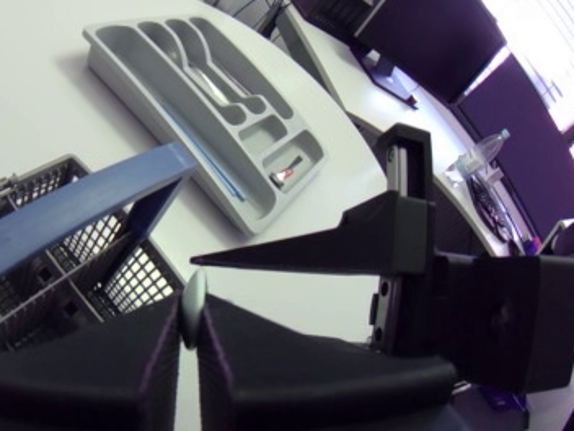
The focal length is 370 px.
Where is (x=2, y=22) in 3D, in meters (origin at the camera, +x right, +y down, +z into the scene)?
(-0.401, -0.296, 0.371)

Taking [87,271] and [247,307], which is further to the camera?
[247,307]

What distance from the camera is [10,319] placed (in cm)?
15.6

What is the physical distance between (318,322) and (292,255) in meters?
0.37

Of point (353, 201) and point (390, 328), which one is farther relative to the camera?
point (353, 201)

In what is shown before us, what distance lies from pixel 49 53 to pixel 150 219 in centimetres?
39.1

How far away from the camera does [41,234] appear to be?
99 millimetres

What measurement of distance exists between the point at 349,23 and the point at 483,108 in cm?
73.2

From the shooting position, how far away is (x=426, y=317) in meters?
0.14

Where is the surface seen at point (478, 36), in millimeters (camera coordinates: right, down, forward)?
(815, -676, 1216)

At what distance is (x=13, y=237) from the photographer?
9.1cm

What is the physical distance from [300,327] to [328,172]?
32.9cm

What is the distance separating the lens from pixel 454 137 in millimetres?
1765

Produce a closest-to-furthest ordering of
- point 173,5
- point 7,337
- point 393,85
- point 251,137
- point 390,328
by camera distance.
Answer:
1. point 390,328
2. point 7,337
3. point 251,137
4. point 173,5
5. point 393,85

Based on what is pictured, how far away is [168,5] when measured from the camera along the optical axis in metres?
0.68

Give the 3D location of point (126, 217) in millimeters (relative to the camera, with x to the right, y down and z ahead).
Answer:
(-102, 2, 220)

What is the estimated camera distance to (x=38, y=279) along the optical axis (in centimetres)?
20.4

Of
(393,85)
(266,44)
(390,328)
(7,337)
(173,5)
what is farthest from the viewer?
(393,85)

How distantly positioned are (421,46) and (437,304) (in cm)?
130.9

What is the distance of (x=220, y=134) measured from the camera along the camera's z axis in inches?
19.09

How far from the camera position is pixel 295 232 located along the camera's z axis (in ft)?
1.76

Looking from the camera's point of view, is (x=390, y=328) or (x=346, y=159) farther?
(x=346, y=159)

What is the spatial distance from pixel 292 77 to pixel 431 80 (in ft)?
2.67
